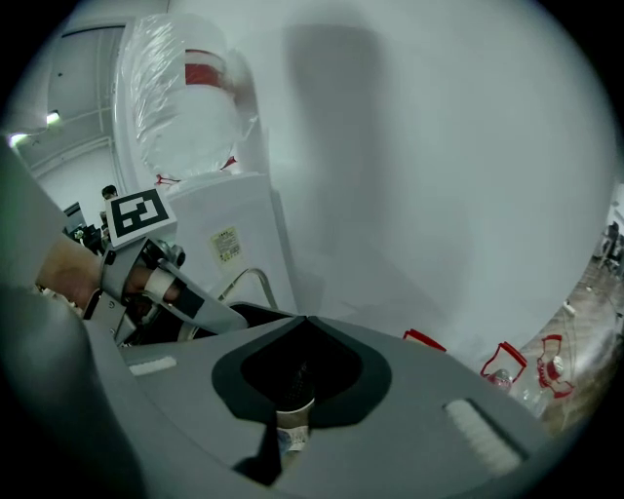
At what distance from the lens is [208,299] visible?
110 millimetres

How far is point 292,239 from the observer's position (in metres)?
0.443

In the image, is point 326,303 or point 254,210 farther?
point 326,303

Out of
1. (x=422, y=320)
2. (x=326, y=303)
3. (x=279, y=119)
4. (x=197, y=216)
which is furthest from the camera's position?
(x=326, y=303)

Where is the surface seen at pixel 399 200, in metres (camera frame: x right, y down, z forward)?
(0.172, -0.094, 0.260)

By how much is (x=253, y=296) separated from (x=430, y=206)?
1.538ft

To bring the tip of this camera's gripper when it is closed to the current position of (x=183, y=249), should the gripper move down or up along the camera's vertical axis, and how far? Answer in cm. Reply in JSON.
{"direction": "up", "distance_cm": 5.1}

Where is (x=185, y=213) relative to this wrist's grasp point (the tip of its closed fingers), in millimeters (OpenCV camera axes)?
(-208, -111, 96)

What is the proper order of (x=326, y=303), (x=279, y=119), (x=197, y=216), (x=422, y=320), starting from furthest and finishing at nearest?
(x=326, y=303), (x=422, y=320), (x=279, y=119), (x=197, y=216)

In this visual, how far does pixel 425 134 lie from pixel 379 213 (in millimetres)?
177

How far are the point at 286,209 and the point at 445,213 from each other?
37.4 cm

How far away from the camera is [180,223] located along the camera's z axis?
199mm

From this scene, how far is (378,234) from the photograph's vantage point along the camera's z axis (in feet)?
1.033

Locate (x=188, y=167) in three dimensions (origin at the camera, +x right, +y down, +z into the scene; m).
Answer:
(-0.256, -0.168, 0.230)

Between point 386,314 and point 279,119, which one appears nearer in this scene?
point 279,119

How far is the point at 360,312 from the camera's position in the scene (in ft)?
1.569

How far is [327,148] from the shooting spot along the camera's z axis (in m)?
0.271

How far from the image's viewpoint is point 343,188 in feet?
0.985

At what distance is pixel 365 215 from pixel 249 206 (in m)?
0.259

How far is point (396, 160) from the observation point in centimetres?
22.6

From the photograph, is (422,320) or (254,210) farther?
(422,320)

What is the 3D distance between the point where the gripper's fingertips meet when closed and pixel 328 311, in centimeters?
50.1

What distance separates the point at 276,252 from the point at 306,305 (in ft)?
1.003

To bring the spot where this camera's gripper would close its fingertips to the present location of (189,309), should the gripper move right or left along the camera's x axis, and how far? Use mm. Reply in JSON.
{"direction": "left", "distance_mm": 97}

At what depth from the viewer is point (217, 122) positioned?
0.713 feet

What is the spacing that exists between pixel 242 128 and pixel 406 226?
0.434 m

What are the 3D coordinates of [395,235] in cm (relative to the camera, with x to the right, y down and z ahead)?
(18.2, -2.7, 29.8)
